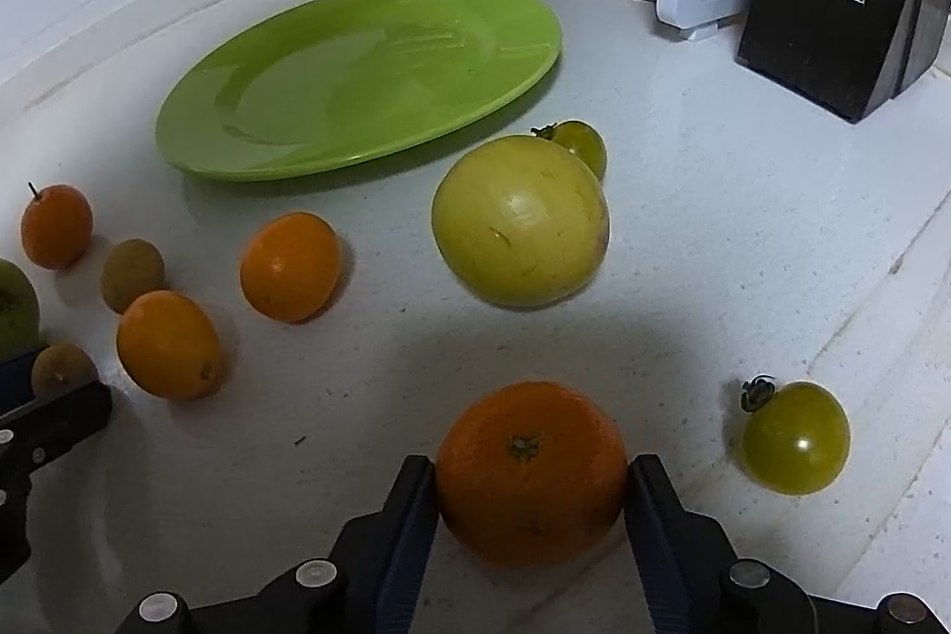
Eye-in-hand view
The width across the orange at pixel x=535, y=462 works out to 3.9 cm.
